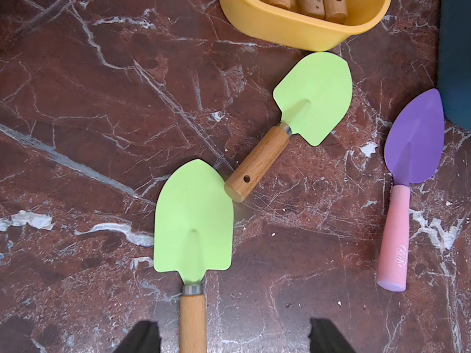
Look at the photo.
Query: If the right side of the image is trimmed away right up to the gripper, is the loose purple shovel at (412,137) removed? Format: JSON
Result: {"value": "yes"}
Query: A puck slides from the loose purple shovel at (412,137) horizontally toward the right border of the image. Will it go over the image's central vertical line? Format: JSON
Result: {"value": "no"}
